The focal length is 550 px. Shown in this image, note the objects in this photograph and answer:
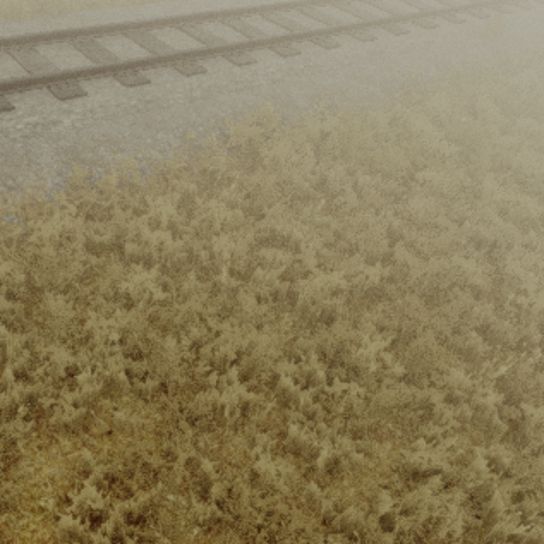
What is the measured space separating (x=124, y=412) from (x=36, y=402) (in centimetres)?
87

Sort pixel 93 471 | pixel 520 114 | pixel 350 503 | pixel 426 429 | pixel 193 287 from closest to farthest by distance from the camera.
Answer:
1. pixel 93 471
2. pixel 350 503
3. pixel 426 429
4. pixel 193 287
5. pixel 520 114

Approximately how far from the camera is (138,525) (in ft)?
14.6

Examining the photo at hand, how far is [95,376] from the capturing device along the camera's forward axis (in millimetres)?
5156

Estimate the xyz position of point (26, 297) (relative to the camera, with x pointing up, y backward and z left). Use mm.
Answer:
(-295, -5869, 2814)

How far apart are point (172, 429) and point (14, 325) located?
2.13 metres

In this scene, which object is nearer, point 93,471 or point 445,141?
point 93,471

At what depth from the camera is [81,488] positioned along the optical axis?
4551 millimetres

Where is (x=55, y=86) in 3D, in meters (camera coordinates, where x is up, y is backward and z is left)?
(2.92, -8.32, 3.43)

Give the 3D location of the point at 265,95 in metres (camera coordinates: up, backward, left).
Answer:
(3.15, -10.17, 0.21)

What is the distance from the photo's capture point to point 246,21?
1251 centimetres

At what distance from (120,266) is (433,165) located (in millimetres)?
5669

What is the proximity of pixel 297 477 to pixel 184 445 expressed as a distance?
112 centimetres

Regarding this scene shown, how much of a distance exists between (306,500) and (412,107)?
29.1ft

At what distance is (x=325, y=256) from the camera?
24.7 feet

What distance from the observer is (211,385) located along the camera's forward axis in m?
5.51

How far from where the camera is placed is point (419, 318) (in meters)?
6.56

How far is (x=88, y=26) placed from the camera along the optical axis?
32.6 feet

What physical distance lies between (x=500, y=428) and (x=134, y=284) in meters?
4.16

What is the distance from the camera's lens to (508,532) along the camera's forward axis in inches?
200

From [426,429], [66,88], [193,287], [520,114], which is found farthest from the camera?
[520,114]

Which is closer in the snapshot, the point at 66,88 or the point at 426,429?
the point at 426,429

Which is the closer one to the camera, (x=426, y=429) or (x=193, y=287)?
(x=426, y=429)
